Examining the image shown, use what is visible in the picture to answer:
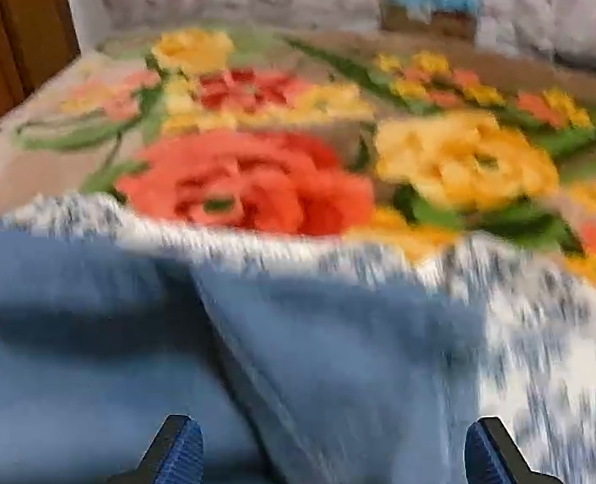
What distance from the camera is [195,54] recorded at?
112.7 centimetres

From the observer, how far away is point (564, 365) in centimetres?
23.2

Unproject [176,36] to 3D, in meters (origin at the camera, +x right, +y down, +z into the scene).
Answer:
(-0.294, -0.493, 1.173)

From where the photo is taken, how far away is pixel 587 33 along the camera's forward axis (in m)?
1.49

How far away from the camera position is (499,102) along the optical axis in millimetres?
944

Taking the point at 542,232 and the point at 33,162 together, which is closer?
the point at 542,232

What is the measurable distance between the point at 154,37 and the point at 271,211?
731 millimetres

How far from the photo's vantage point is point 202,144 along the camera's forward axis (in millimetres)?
849

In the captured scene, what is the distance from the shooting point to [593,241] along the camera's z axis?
0.65m

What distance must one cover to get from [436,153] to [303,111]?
0.836 ft

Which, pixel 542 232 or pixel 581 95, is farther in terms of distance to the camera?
pixel 581 95

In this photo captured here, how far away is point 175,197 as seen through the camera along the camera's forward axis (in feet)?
2.43

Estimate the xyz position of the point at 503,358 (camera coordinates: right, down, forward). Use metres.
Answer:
(0.099, 0.055, 0.235)

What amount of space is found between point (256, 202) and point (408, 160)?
0.24 metres

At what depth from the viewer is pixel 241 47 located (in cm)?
114.7

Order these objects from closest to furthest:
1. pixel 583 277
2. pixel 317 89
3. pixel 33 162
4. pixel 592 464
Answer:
pixel 592 464 < pixel 583 277 < pixel 33 162 < pixel 317 89

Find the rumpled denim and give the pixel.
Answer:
(43, 361)

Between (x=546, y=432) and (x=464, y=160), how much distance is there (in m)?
0.64
